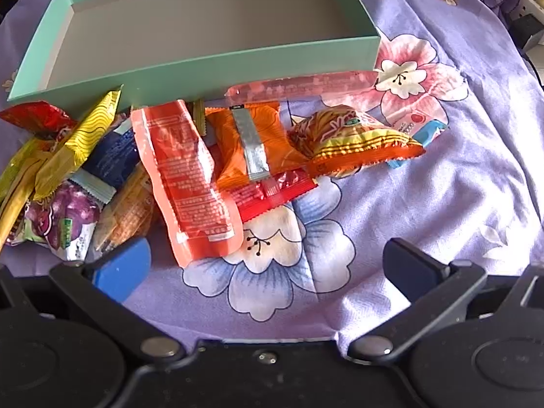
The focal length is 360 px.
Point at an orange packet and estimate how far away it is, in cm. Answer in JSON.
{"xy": [201, 217], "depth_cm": 26.3}
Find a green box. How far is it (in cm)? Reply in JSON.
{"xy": [196, 23], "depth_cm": 43.1}
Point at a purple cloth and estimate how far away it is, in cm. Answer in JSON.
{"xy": [485, 197], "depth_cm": 28.3}
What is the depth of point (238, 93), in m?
0.345
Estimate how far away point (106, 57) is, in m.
0.408
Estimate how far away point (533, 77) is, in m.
0.383
